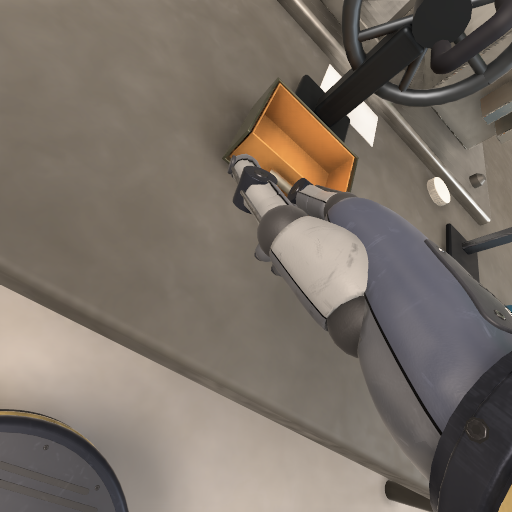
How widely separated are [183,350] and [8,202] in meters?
0.159

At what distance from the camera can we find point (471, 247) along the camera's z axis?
0.592 meters

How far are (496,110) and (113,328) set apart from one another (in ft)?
2.438

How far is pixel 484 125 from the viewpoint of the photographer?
2.302ft

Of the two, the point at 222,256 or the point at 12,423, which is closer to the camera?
the point at 222,256

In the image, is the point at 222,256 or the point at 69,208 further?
the point at 222,256

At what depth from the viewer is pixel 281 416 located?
0.969 ft

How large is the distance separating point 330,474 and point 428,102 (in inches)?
50.58

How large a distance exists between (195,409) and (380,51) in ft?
3.270

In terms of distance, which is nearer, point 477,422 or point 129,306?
point 477,422

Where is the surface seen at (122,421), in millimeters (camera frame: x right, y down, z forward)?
(-359, 445, 876)

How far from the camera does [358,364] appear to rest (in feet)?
1.194

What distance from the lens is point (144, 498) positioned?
33.50 inches

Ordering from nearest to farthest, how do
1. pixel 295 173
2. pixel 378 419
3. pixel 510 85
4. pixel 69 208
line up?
pixel 69 208 → pixel 295 173 → pixel 378 419 → pixel 510 85

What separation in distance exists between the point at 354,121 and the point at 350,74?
14.4 centimetres

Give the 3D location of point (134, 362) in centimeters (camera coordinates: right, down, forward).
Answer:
(-35.0, 30.7, 93.9)

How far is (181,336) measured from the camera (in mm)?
257

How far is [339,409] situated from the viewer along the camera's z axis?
1.075 ft

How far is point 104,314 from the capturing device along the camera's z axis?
231 mm

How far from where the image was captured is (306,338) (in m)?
0.332

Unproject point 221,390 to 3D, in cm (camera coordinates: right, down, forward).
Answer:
(-3.0, 11.9, 28.7)

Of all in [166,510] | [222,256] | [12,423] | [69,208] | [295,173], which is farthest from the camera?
[166,510]

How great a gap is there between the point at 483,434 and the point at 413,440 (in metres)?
0.019
